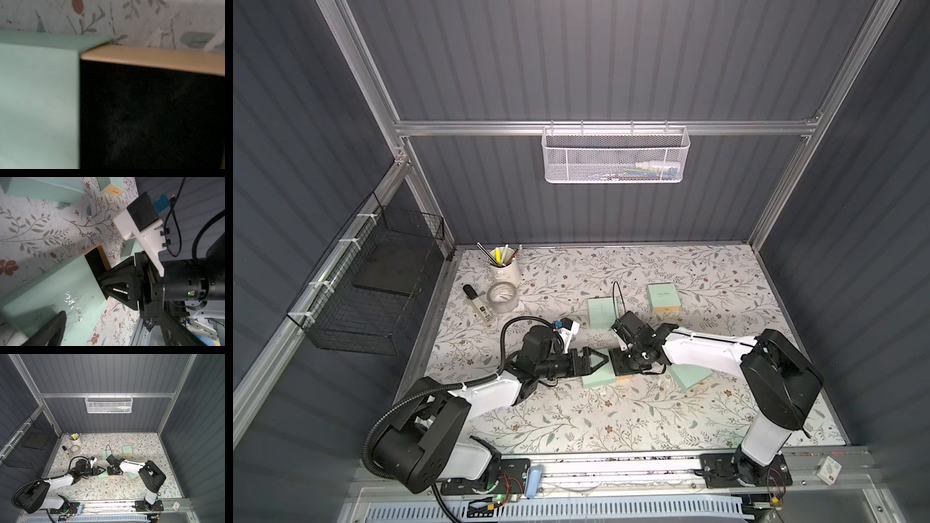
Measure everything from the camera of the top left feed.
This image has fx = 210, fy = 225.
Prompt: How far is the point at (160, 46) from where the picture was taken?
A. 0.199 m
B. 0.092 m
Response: B

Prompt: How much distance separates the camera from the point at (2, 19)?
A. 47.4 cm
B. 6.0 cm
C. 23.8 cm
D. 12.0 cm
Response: D

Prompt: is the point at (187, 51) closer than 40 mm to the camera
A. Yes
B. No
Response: B

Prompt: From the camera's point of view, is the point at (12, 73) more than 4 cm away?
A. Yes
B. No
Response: A

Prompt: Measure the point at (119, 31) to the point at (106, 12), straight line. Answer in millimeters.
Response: 10 mm.

